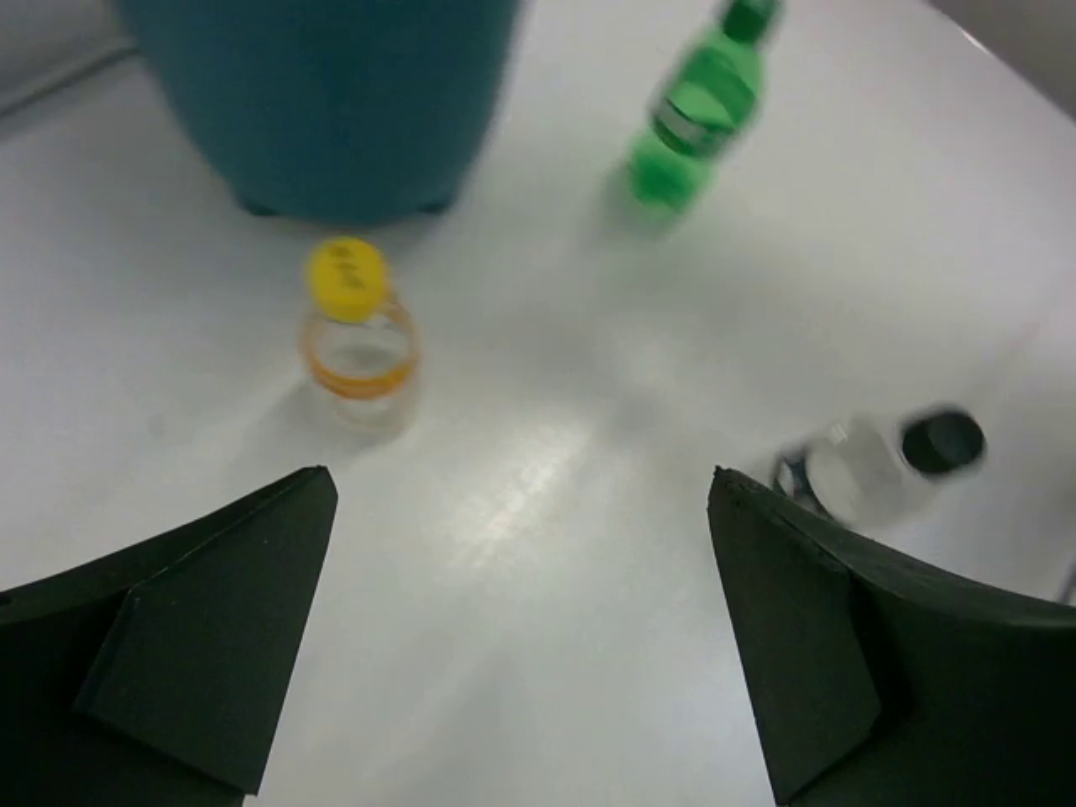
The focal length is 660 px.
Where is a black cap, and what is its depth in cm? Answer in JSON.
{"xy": [944, 441], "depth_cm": 27.7}
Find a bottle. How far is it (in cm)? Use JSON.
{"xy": [712, 96], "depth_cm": 38.8}
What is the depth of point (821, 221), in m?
0.510
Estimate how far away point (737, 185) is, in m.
0.508
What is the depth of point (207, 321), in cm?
39.7
